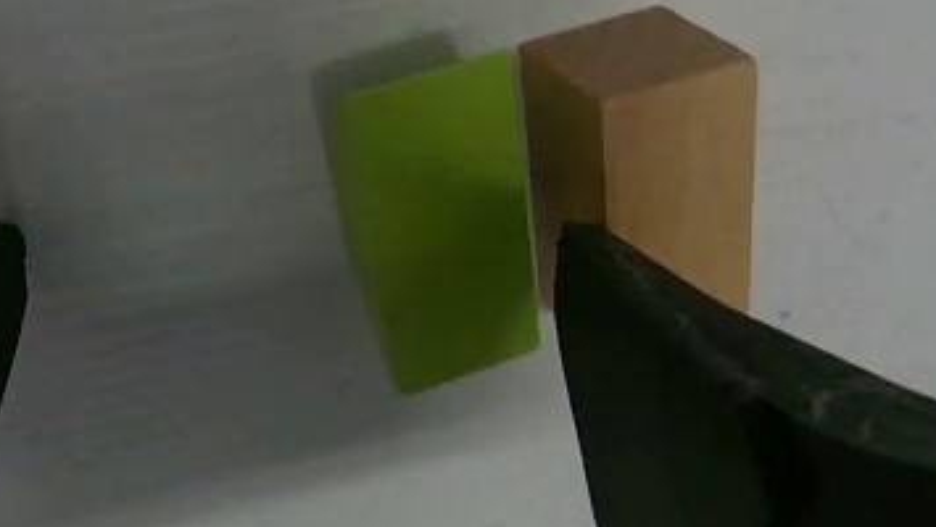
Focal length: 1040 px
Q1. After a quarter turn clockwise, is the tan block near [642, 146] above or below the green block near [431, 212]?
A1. below

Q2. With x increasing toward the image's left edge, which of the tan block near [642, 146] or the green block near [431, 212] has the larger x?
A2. the green block

